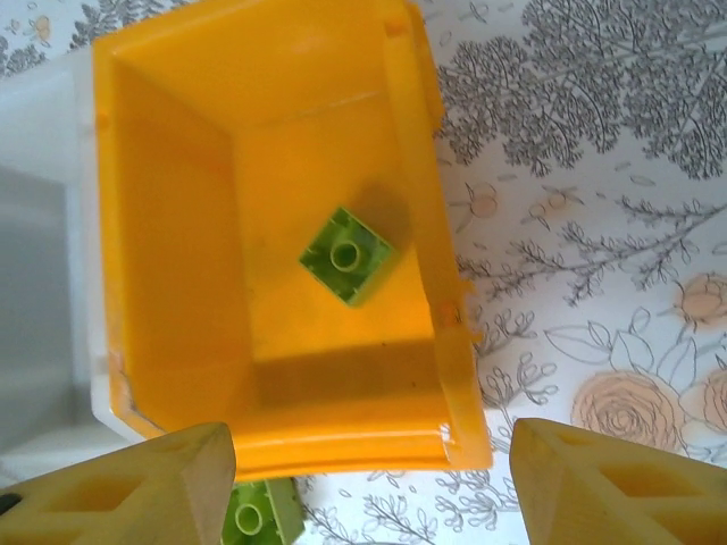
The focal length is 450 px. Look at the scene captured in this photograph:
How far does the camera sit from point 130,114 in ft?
0.551

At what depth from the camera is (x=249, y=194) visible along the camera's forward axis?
0.227 meters

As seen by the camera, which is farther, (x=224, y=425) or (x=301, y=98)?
(x=301, y=98)

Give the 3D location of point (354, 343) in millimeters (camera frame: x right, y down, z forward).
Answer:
(-5, 33, 205)

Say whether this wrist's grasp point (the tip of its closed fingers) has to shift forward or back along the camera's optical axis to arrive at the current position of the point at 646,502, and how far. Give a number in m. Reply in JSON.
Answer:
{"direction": "back", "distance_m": 0.034}

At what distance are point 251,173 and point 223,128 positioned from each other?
0.083 ft

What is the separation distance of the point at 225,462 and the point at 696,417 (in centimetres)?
17.3

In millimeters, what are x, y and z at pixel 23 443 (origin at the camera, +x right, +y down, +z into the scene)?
(-160, 80, 204)

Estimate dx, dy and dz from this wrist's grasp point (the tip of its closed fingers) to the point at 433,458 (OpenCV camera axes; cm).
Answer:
(2.2, 2.8, 5.8)

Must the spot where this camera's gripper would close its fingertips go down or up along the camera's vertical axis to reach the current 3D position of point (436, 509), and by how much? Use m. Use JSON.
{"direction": "down", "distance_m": 0.068}

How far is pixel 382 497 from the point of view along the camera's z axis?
7.85 inches

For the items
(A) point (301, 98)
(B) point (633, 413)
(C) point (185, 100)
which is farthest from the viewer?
(A) point (301, 98)

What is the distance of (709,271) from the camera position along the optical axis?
170mm

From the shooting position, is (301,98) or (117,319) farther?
(301,98)

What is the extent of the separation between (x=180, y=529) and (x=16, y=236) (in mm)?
227

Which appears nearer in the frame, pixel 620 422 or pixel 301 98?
pixel 620 422

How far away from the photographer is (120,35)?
0.163 m

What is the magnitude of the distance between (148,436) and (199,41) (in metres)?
0.147

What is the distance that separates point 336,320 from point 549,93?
139 millimetres

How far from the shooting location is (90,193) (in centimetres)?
16.4

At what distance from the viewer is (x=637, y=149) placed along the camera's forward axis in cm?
18.1

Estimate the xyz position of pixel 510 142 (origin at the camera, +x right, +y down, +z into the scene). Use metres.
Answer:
(0.064, -0.058, 0.196)

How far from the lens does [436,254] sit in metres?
0.126

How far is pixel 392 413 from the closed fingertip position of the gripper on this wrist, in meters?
0.070

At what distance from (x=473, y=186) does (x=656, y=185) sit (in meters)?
0.073

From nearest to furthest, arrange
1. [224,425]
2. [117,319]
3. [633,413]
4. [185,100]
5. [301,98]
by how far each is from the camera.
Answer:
[224,425] < [117,319] < [633,413] < [185,100] < [301,98]

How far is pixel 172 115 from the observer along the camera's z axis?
0.188m
